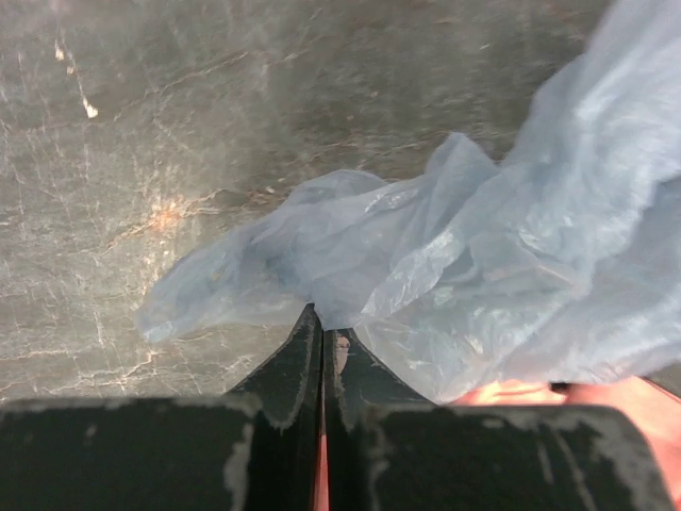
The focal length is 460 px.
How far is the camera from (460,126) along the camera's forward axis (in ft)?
0.75

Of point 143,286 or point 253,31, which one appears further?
point 143,286

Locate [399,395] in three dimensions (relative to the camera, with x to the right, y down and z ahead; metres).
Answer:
(0.010, 0.024, 0.078)

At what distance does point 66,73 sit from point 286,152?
3.90 inches

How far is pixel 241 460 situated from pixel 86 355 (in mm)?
234

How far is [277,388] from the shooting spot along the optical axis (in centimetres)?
8.1

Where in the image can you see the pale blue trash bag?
[510, 256]

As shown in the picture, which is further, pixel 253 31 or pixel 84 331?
pixel 84 331

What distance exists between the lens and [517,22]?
219mm

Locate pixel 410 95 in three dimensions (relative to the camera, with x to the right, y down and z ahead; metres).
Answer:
(0.033, -0.076, 0.220)

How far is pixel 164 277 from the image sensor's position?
21.8 cm

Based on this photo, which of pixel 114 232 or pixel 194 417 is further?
pixel 114 232

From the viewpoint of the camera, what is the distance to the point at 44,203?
205 millimetres

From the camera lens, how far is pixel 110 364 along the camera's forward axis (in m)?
0.23

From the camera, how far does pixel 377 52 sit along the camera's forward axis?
212 millimetres

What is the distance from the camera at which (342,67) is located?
0.21 m

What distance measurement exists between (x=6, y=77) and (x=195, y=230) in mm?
99

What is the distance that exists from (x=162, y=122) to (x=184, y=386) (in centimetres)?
13.5
